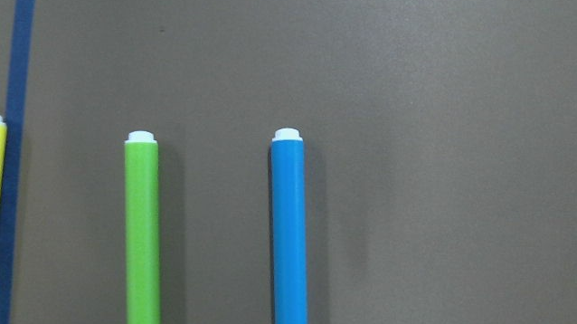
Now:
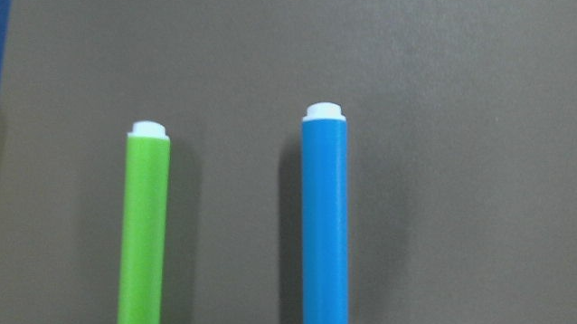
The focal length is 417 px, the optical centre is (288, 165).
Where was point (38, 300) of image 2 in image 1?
[65, 276]
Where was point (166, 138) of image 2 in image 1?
[155, 143]
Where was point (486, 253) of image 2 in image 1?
[413, 213]
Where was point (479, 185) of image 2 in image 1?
[403, 159]
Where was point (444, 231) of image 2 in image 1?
[378, 197]
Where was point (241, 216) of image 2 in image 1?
[218, 199]
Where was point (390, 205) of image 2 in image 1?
[334, 181]
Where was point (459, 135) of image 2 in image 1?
[384, 121]
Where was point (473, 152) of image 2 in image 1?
[396, 134]
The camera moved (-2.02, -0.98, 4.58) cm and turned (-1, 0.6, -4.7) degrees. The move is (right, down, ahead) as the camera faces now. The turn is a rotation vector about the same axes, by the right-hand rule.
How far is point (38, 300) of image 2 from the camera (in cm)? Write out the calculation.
Same point in image 1: (65, 276)
Lens distortion: small
Corrected for the turn = (65, 276) rotated by (1, -0.6, 4.7) degrees = (52, 250)
Parallax in y = 250 − 300 = -50 px
Pixels from centre = 250 − 165 = 85 px
Depth = (focal length × move down − pixels from centre × move ahead) / parallax = (417 × (-0.98) − 85 × 4.58) / (-50) = (-408.66 − 389.3) / (-50) = -797.96 / (-50) = 16.0 cm
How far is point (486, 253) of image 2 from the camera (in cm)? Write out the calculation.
Same point in image 1: (413, 213)
Lens distortion: small
Corrected for the turn = (413, 213) rotated by (1, -0.6, 4.7) degrees = (404, 215)
Parallax in x = 404 − 486 = -82 px
Pixels from centre = 404 − 288 = 116 px
Depth = (focal length × move right − pixels from centre × move ahead) / parallax = (417 × (-2.02) − 116 × 4.58) / (-82) = (-842.34 − 531.28) / (-82) = -1373.62 / (-82) = 16.8 cm
